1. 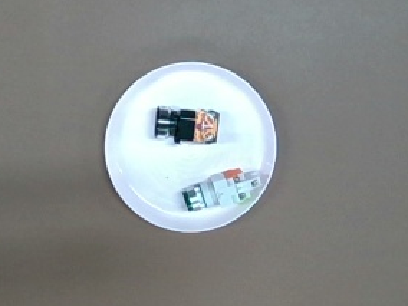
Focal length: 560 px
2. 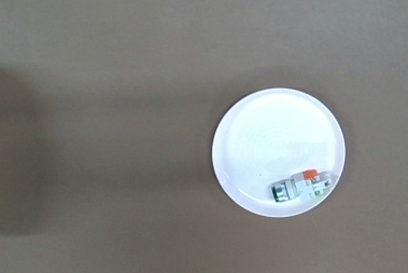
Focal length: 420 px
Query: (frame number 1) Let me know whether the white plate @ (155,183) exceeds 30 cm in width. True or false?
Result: False
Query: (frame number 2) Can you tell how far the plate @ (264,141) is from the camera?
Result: 59.0 cm
